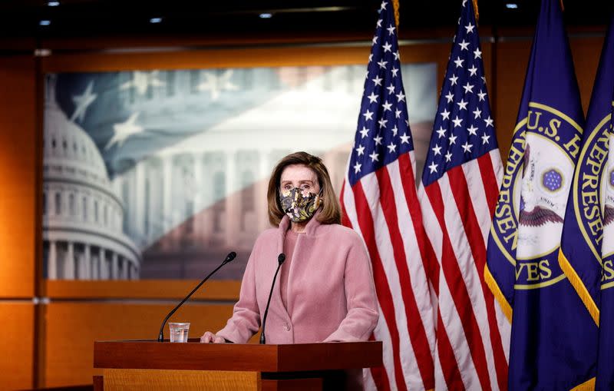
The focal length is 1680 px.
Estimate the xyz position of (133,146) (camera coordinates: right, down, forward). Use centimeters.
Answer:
(-113, -32, 1099)

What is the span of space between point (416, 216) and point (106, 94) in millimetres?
2922

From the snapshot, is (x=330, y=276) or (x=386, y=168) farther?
(x=386, y=168)

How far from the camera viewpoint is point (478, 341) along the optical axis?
8.70m

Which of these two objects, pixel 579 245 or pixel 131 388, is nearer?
pixel 131 388

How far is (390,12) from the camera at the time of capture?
946cm

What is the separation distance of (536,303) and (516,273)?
7.4 inches

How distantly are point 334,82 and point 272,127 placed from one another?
1.63 feet

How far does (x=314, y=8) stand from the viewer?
10039 mm

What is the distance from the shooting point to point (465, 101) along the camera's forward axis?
9.09m

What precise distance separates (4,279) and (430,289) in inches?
131

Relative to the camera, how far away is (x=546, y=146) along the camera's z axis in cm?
845

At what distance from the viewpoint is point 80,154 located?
11039 mm

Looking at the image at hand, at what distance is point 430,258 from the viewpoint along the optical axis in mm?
9000

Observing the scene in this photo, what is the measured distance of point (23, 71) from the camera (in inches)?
439

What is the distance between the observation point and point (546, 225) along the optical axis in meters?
8.34

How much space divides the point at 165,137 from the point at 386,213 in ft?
7.53

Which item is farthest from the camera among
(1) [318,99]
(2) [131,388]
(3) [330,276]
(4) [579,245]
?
(1) [318,99]

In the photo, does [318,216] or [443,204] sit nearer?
[318,216]

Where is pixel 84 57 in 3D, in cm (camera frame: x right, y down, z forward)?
(-147, -91, 1109)

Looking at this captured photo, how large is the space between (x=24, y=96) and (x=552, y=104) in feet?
13.3

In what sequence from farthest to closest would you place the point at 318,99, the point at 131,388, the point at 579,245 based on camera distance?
the point at 318,99 > the point at 579,245 > the point at 131,388

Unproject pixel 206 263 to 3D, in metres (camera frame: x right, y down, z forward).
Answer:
(-0.65, 0.44, 10.79)
